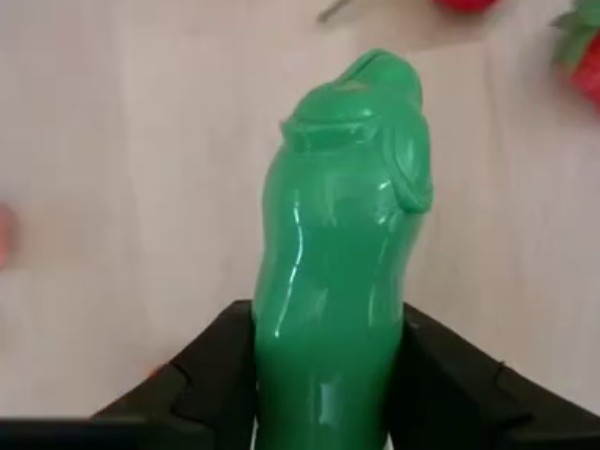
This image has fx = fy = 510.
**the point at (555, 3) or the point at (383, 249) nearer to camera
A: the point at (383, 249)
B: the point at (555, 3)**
A

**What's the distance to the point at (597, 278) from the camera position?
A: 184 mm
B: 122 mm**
A

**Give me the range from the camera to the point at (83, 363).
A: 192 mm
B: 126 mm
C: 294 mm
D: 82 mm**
A

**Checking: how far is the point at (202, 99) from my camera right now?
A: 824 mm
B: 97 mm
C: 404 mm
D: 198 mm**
D

